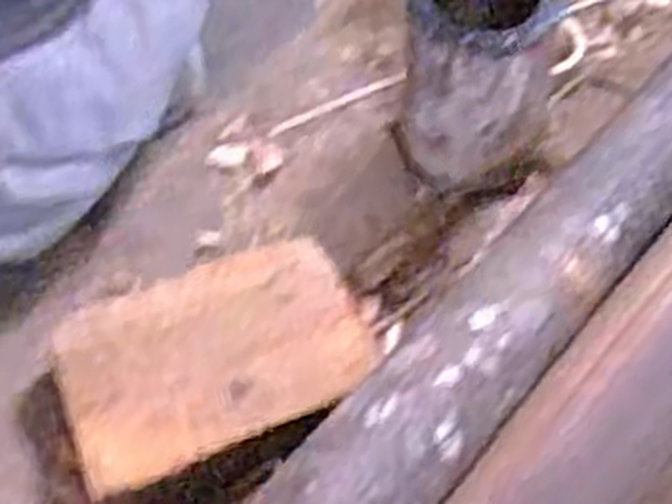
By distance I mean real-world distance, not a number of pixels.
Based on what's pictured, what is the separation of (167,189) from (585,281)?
29.0 cm

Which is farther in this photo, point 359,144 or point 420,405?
point 359,144

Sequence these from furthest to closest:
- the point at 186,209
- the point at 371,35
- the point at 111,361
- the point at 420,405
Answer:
the point at 371,35, the point at 186,209, the point at 111,361, the point at 420,405

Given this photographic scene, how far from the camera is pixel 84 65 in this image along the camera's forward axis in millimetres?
700

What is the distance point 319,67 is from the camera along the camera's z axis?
83.7 cm

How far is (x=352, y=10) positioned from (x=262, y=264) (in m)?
0.26

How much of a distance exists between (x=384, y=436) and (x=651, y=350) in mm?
175

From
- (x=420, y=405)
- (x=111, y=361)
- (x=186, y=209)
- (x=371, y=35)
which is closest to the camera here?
(x=420, y=405)

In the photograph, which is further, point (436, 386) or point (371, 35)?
point (371, 35)

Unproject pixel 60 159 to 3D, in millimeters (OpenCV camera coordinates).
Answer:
(-150, -50, 683)

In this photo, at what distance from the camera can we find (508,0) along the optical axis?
723 millimetres

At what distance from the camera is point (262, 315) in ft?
2.17

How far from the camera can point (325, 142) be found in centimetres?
78.7

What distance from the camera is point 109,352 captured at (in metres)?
0.66

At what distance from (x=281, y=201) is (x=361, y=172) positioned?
0.06 metres

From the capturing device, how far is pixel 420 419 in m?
0.54

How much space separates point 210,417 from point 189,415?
0.01 m

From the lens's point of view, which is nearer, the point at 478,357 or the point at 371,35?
the point at 478,357

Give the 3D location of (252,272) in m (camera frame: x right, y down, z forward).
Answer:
(-0.046, 0.012, 0.683)

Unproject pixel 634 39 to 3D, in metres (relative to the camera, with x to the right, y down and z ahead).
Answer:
(0.219, -0.156, 0.869)

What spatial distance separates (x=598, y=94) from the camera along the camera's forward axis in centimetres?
83.6

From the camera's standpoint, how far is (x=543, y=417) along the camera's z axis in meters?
0.59

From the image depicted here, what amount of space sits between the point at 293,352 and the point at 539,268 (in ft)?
0.46
